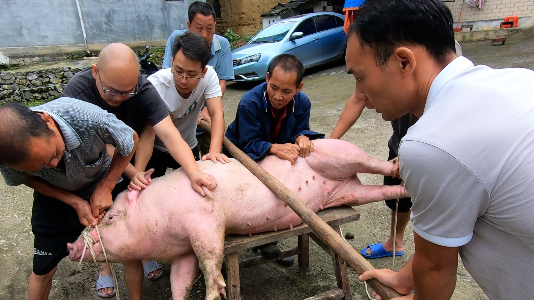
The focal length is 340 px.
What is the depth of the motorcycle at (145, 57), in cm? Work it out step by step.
Opposite edges: (146, 44), (156, 71)
Physical size ≈ 30.1 cm
Apparent size = √((156 − 146)² + (71 − 44)²) = 29 px
Depth = focal length × physical size ÷ apparent size = 340 × 30.1 ÷ 29 = 352.9 cm
